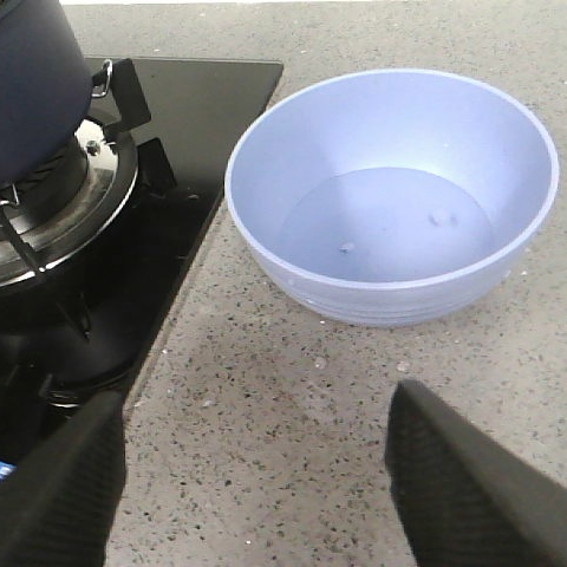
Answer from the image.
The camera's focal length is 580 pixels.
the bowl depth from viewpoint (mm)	336
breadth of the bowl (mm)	139
